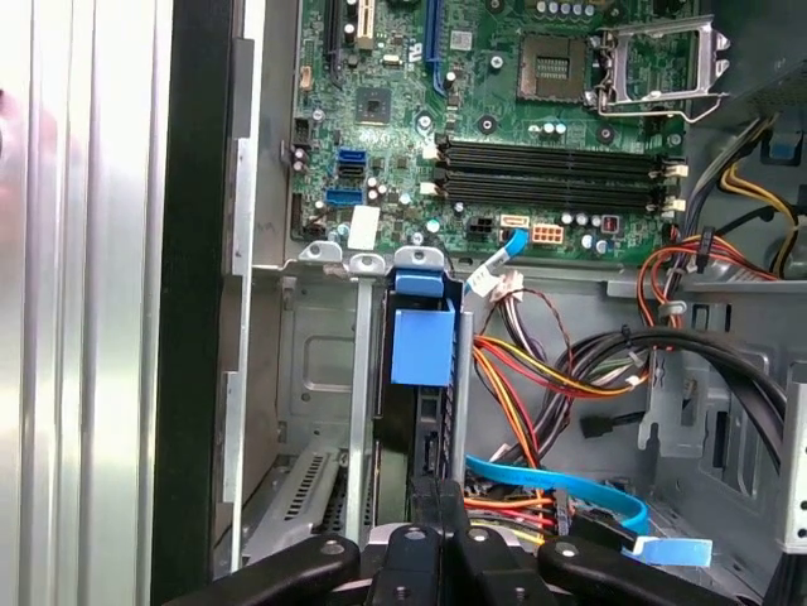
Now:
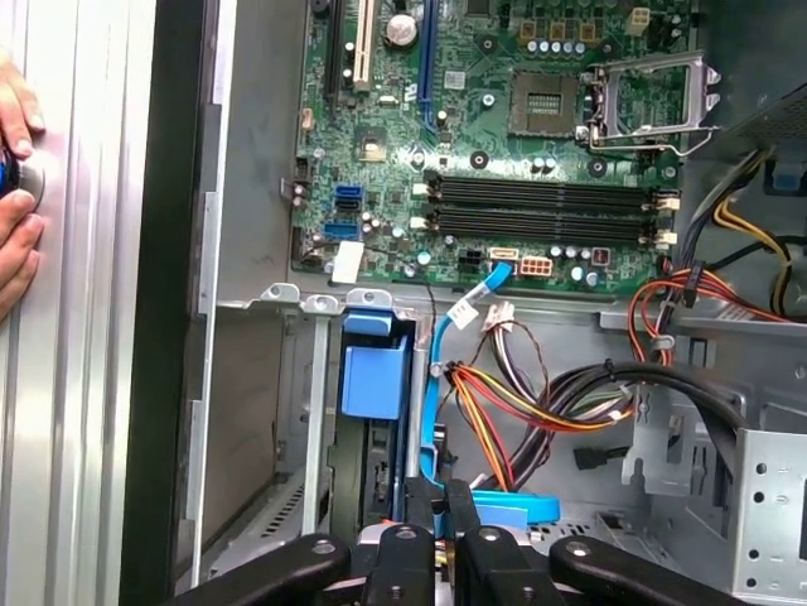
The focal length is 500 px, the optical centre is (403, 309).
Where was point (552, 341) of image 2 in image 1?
[560, 310]
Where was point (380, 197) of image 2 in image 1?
[384, 163]
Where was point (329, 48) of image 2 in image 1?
[329, 2]
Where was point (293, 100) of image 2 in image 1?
[288, 57]
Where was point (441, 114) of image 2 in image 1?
[450, 75]
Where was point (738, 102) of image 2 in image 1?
[748, 69]
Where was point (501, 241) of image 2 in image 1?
[510, 209]
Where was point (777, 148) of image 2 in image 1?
[779, 116]
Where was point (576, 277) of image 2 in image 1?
[587, 244]
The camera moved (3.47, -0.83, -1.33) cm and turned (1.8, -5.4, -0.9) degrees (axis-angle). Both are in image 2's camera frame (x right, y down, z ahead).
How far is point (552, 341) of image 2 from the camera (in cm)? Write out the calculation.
In image 1: (560, 310)
Lens distortion: small
Without the rotation = (560, 310) rotated by (-1.8, 5.4, 0.9) degrees = (613, 329)
Parallax in x = 613 - 552 = 61 px
Pixels from centre = 613 - 403 = 210 px
Depth = (focal length * move right - pixels from centre * move ahead) / parallax = (500 * 3.47 - 210 * (-1.33)) / 61 = (1735 - (-279.3)) / 61 = 2014.3 / 61 = 33.0 cm
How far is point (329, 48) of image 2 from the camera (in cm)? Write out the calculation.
In image 1: (329, 2)
Lens distortion: small
Without the rotation = (329, 2) rotated by (-1.8, 5.4, 0.9) degrees = (382, 25)
Parallax in x = 382 - 329 = 53 px
Pixels from centre = 382 - 403 = -21 px
Depth = (focal length * move right - pixels from centre * move ahead) / parallax = (500 * 3.47 - (-21) * (-1.33)) / 53 = (1735 - 27.93) / 53 = 1707.07 / 53 = 32.2 cm
